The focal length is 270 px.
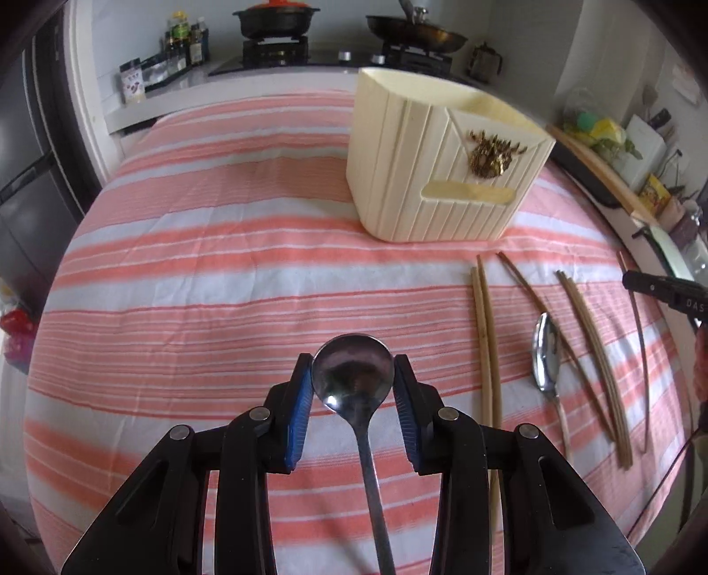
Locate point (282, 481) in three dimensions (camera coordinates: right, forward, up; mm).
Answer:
(-39, 123, -106)

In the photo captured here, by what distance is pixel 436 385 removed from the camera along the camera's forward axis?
166mm

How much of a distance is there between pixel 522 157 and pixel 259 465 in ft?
0.803

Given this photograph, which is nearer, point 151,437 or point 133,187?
point 151,437

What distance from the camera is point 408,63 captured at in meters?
0.577

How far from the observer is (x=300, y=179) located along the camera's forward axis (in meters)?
0.265

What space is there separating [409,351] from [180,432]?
0.146 m

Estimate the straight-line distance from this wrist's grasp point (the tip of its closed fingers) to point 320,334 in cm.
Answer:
5.1

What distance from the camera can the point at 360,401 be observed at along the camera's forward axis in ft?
0.322

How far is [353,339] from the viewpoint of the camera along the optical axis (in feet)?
0.364

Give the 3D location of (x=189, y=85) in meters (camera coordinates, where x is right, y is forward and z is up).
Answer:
(-0.349, 0.379, 0.445)

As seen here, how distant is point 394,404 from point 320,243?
135 millimetres

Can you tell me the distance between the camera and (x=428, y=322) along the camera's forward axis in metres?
0.190

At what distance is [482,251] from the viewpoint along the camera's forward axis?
0.790 feet

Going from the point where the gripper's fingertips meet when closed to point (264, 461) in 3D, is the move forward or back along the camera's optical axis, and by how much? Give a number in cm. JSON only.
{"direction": "back", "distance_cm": 6.8}

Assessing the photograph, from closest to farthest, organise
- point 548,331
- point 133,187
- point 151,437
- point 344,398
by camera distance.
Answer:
1. point 344,398
2. point 151,437
3. point 548,331
4. point 133,187

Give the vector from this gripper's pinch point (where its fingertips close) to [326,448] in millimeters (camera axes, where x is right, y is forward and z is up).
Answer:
(-14, 7, -54)

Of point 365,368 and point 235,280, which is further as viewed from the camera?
point 235,280

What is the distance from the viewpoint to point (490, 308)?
19.8 cm

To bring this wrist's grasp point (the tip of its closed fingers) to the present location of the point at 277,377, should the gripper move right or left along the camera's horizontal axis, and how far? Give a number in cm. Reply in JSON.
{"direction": "left", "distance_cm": 4.5}

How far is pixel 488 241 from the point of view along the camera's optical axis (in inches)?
9.85

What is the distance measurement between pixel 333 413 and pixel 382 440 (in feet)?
0.110

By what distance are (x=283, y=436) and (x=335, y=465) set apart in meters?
0.086

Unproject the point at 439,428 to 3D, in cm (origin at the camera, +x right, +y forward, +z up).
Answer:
(2.6, 7.1, -4.1)

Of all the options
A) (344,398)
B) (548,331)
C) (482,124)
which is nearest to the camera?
(344,398)

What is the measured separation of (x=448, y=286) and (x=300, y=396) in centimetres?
16.1

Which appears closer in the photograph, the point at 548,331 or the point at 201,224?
the point at 548,331
